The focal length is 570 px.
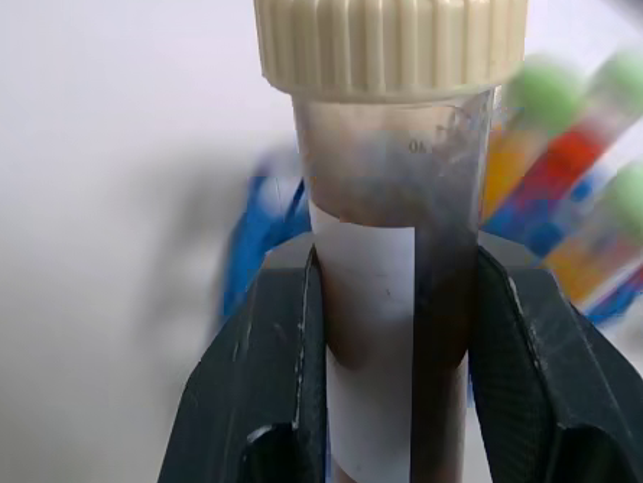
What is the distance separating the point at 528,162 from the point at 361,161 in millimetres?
194

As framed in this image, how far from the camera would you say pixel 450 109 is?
0.068m

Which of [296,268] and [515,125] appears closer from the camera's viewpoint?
[296,268]

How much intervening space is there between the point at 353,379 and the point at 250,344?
27 millimetres

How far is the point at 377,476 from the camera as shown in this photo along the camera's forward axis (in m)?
0.098

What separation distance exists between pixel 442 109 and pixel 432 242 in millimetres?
18

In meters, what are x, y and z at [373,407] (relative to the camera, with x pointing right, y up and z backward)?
(0.008, -0.026, -0.091)

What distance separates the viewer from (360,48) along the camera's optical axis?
0.207 feet

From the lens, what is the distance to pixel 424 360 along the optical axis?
3.37 inches

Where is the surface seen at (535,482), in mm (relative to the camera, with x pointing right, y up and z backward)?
(24, -26, -64)

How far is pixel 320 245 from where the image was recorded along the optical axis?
0.084 meters

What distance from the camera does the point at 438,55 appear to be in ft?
0.206

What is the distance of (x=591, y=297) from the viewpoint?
0.924 ft

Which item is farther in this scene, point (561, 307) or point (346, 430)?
point (346, 430)

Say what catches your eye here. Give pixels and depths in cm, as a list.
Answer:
- tube [390, 287]: 7.9 cm

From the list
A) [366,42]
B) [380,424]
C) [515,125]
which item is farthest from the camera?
[515,125]

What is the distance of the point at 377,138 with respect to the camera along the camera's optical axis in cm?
7.0
